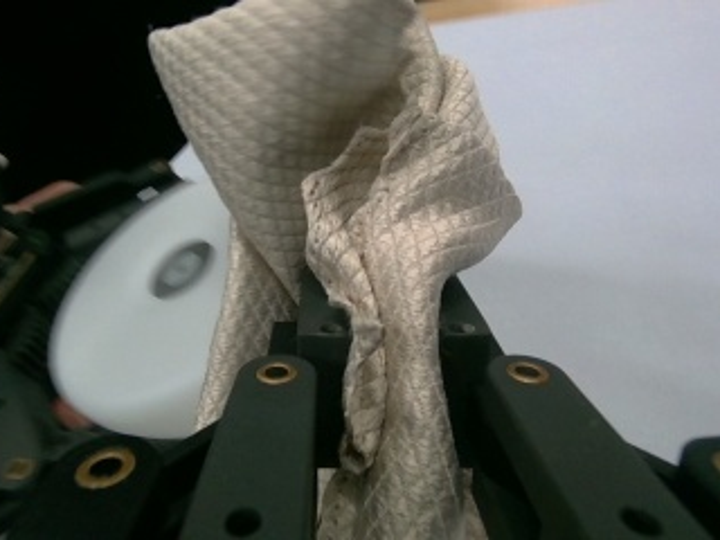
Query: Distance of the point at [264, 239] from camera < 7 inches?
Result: yes
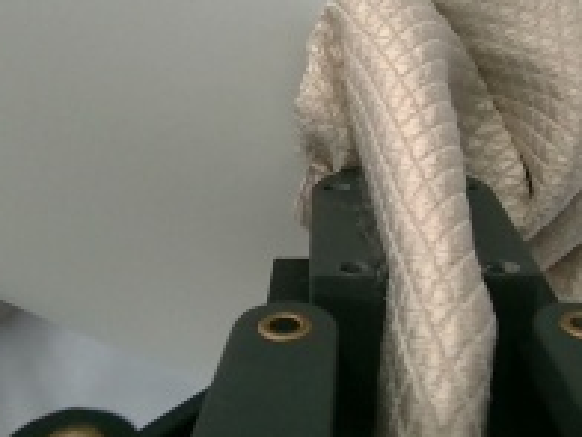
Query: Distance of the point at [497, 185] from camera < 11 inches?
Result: yes
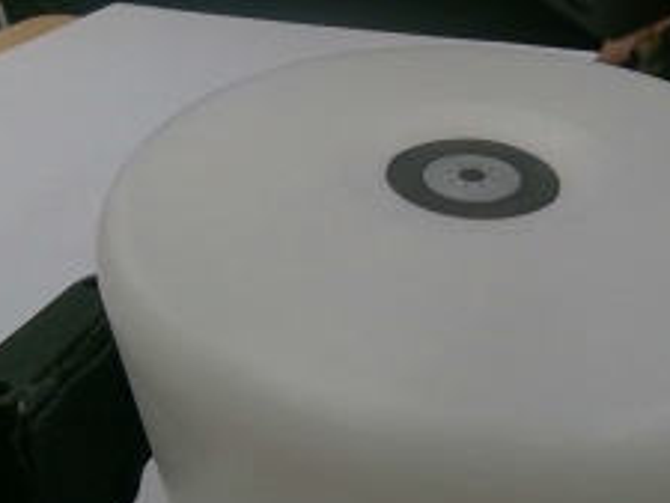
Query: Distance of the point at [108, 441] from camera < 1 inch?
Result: no
